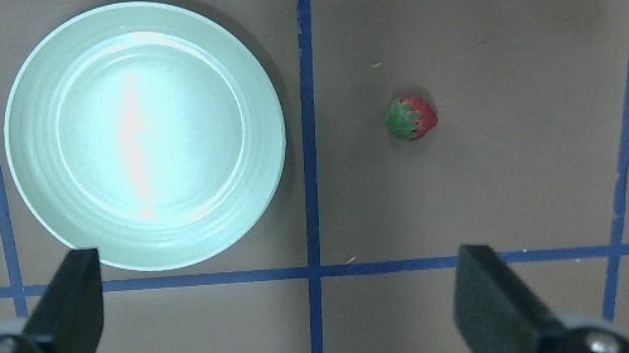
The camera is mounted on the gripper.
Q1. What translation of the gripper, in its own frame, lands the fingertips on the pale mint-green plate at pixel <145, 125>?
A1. Left: 0.084 meters, down: 0.024 meters, forward: 0.272 meters

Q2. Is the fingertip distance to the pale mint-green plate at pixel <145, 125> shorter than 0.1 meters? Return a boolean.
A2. False

